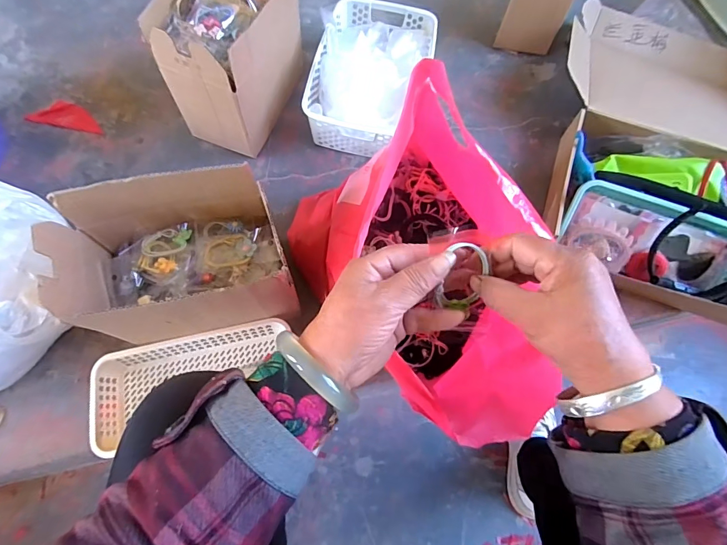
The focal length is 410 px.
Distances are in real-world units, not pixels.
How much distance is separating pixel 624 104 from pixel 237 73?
0.74 m

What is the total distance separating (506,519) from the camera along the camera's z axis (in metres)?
0.72

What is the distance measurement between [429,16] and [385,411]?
73.6 cm

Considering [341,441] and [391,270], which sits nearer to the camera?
[391,270]

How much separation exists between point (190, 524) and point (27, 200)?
1.844ft

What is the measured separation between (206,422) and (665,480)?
263mm

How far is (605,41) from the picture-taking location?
0.85 metres

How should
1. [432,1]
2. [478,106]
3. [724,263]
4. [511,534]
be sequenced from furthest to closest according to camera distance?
[432,1] > [478,106] > [511,534] > [724,263]

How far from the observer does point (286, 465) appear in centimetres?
26.1

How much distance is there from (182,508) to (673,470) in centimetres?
27.1

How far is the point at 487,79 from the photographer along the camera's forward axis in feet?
2.71

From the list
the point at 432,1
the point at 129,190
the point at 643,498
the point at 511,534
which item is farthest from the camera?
the point at 432,1

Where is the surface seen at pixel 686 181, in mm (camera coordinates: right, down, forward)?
(504, -143, 652)

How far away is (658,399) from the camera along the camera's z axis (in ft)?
0.79

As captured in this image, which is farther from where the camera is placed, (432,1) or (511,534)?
(432,1)

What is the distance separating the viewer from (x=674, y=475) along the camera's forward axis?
0.23 metres

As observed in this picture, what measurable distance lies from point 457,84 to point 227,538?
2.682ft

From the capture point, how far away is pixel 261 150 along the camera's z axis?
71.9 centimetres

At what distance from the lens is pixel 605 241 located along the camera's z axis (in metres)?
0.61

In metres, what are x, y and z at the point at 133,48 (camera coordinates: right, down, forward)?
(-0.477, -0.464, 0.809)

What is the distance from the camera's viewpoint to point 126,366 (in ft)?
1.89

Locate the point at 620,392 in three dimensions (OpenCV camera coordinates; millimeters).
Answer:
(145, 67, 241)

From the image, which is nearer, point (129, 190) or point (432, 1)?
point (129, 190)
